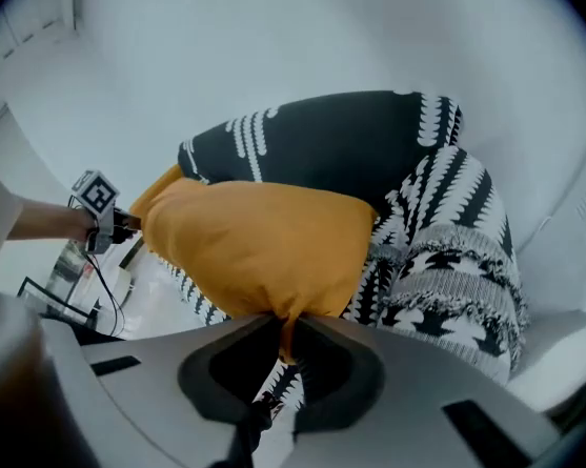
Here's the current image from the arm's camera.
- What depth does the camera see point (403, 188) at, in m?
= 0.351
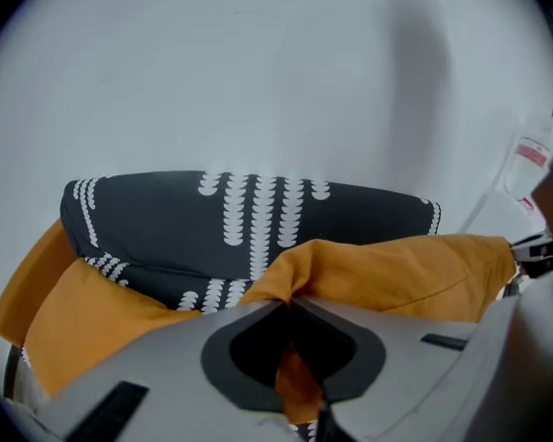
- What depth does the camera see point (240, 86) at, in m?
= 0.234
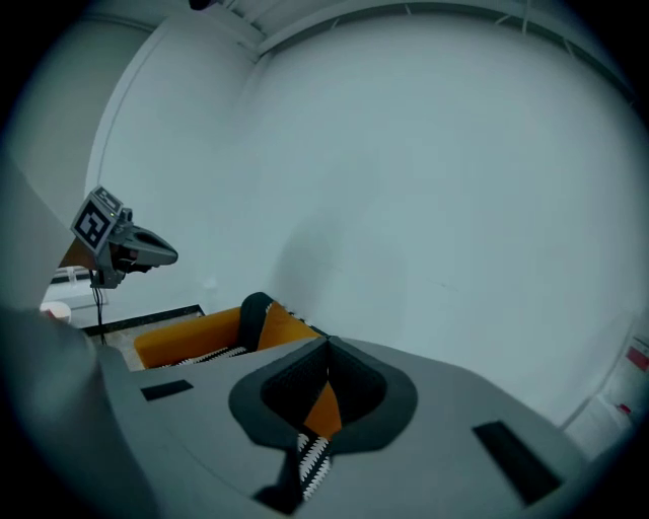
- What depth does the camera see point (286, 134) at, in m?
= 0.682
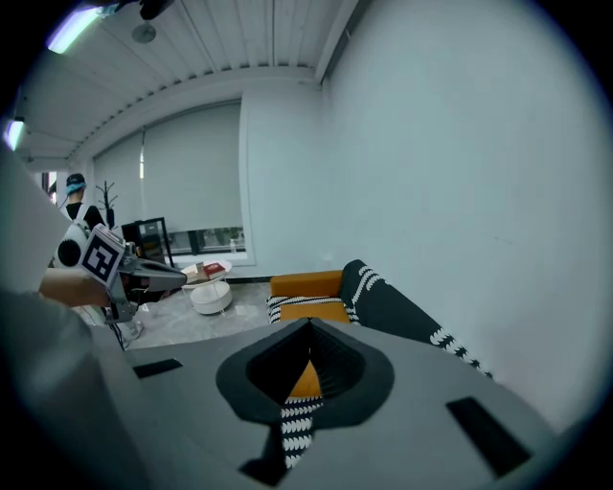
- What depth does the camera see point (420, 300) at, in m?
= 0.516
